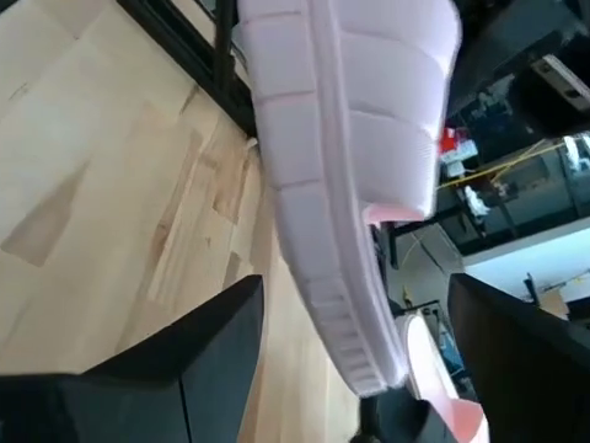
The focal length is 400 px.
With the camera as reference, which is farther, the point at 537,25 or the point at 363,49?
the point at 537,25

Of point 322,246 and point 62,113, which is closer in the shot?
point 322,246

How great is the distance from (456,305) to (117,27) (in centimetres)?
53.7

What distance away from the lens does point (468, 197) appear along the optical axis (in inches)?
119.33

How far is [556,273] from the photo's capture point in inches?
160.24

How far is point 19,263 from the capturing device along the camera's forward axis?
31.6 centimetres

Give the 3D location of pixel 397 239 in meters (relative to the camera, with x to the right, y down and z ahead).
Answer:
(1.000, 0.173, 3.814)

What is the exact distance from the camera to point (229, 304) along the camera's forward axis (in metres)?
0.086

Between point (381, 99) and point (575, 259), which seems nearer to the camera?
point (381, 99)

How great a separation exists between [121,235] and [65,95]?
0.483 ft

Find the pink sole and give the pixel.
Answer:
(341, 185)

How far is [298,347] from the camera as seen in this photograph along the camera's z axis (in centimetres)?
55.7

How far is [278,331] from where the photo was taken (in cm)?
53.7

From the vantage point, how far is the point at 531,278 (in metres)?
3.489

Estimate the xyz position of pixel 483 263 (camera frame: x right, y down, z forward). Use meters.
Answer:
(2.125, 0.477, 4.338)

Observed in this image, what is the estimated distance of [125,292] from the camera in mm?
378

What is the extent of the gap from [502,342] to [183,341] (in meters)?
0.060

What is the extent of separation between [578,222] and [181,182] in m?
4.381
